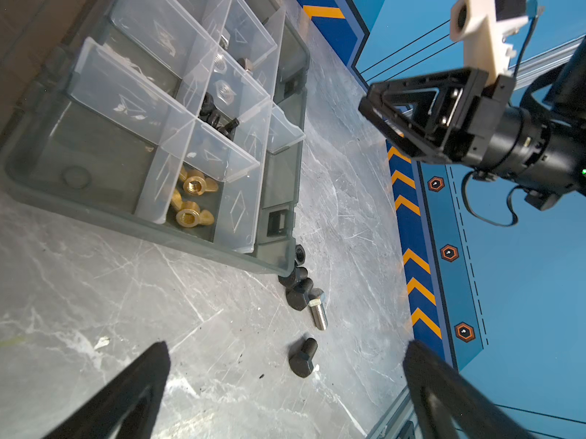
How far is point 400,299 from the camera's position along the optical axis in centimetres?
63.7

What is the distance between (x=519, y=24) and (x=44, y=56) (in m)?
0.361

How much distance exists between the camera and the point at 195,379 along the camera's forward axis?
0.648ft

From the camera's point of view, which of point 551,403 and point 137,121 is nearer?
point 137,121

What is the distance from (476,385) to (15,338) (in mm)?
864

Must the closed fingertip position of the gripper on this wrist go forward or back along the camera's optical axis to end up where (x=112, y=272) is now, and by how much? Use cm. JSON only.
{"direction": "forward", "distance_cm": 7.0}

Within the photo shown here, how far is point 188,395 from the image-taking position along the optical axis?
19.1 centimetres

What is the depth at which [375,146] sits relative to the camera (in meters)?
0.687

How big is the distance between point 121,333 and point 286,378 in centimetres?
18.2

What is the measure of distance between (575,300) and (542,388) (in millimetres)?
200

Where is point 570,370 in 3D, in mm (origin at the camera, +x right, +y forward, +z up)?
(603, 556, -306)

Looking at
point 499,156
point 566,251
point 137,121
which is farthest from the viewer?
point 566,251

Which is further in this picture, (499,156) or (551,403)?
(551,403)

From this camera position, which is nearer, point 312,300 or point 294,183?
point 294,183

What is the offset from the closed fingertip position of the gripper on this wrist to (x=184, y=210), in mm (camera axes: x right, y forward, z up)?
(-83, 98, 56)

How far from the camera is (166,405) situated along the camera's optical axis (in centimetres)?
17.9

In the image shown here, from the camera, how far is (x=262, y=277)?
273 mm

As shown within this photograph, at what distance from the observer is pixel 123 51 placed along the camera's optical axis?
0.623 ft

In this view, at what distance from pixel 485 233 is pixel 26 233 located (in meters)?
0.862

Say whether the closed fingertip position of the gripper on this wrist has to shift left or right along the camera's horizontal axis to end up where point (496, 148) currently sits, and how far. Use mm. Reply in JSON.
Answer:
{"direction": "right", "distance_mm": 184}

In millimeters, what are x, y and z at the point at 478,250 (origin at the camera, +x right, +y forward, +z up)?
(502, 681, -79)

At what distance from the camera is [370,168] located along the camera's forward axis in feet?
2.039

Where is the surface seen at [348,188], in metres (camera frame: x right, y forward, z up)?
(0.111, 0.496, 0.058)

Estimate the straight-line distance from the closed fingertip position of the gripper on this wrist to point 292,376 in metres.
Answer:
0.223

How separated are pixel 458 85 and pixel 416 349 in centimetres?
20.4

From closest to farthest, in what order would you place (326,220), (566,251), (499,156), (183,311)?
1. (183,311)
2. (499,156)
3. (326,220)
4. (566,251)

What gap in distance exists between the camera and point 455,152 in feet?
0.716
